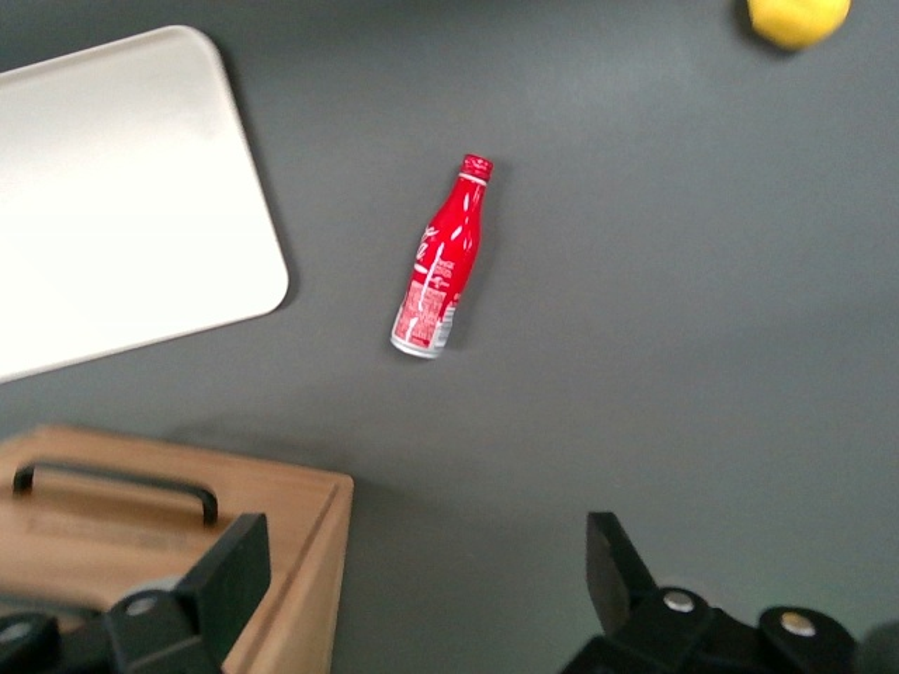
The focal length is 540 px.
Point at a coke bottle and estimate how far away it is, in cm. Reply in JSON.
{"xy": [447, 249], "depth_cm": 49.2}
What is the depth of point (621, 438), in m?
0.57
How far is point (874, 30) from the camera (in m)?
0.49
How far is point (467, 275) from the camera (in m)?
0.51
